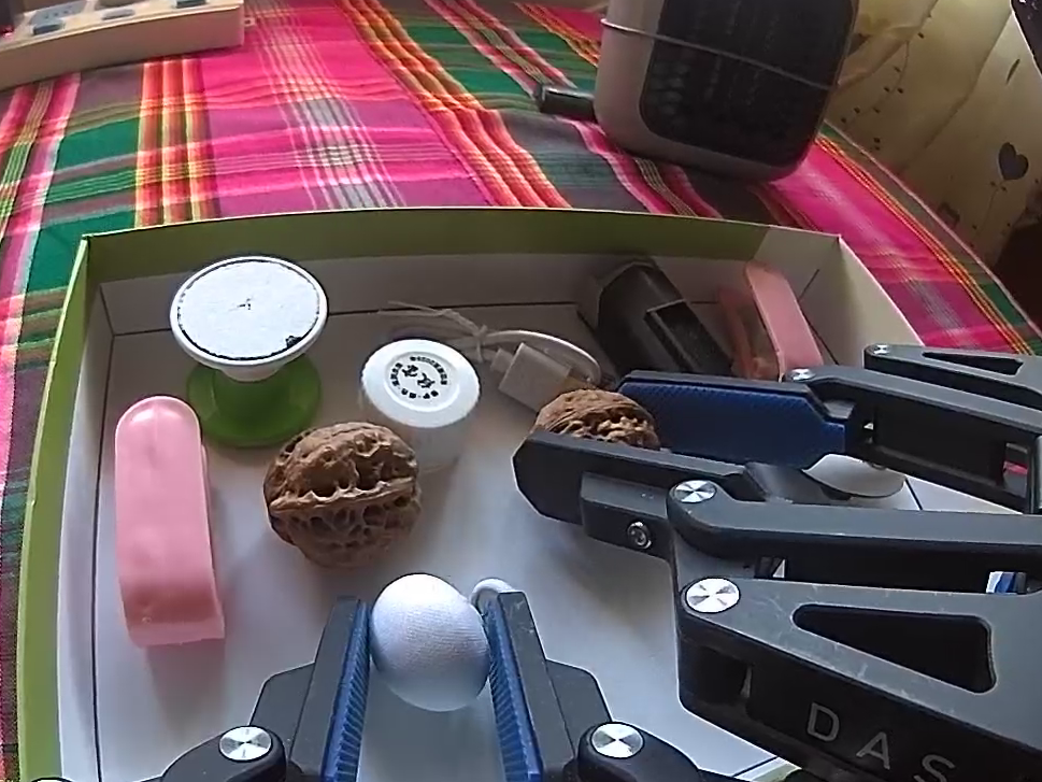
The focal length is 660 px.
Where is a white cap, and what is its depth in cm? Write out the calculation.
Pixel: (420, 387)
Edges: (381, 347), (466, 439)
Apparent size = sqrt((466 - 381)^2 + (439 - 347)^2) = 125 px
Real size ≈ 2.9 cm
Distance = focal length * real size / apparent size = 660 * 2.9 / 125 = 15.3 cm
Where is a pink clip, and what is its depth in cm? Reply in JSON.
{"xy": [162, 523], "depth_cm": 11.3}
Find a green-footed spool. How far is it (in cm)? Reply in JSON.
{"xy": [248, 351], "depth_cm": 12.9}
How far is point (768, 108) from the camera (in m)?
0.244
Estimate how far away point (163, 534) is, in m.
0.112
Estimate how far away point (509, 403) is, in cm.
17.2
